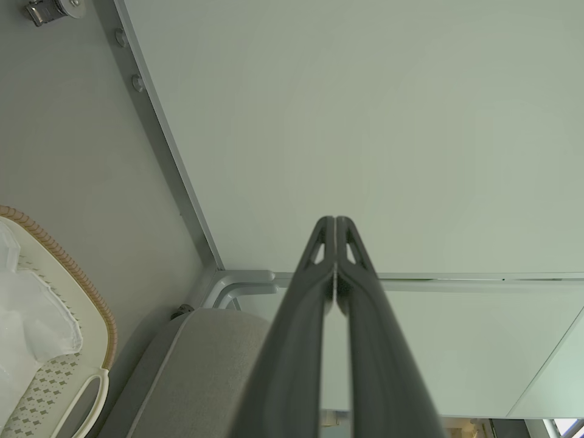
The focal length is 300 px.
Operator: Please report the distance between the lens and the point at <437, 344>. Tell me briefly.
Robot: The point at <437, 344> sits 1013 millimeters from the camera.
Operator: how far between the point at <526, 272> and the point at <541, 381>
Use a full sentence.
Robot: As the crow flies, the point at <526, 272> to the point at <541, 381> is 664 millimeters.
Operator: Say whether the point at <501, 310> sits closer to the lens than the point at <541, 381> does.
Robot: Yes.
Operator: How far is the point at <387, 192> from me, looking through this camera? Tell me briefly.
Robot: The depth at the point at <387, 192> is 697 millimeters.
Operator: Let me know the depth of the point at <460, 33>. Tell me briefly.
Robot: The depth at the point at <460, 33> is 468 millimeters.
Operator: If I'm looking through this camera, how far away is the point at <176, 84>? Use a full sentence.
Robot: From the lens, the point at <176, 84> is about 633 millimeters away.
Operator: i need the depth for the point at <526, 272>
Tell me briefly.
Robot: The point at <526, 272> is at a depth of 766 millimeters.
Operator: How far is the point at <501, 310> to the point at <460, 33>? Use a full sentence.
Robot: The point at <501, 310> and the point at <460, 33> sit about 806 millimeters from each other.
